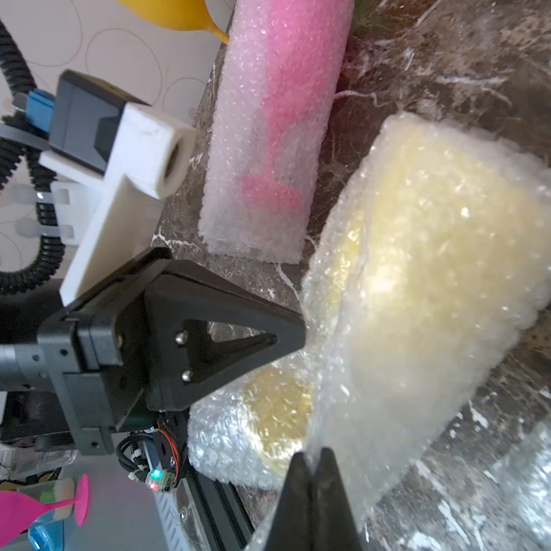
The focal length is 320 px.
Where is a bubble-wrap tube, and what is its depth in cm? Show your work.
Location: (278, 113)
Edge pixels: (214, 112), (323, 134)
Size in pixels = √((323 - 214)² + (134 - 112)²) = 111 px
Physical size ≈ 8.9 cm
Distance from the camera = focal length × physical size / size in pixels = 320 × 8.9 / 111 = 25.7 cm
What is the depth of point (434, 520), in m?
0.18
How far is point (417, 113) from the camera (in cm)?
23.1
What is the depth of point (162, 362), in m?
0.16
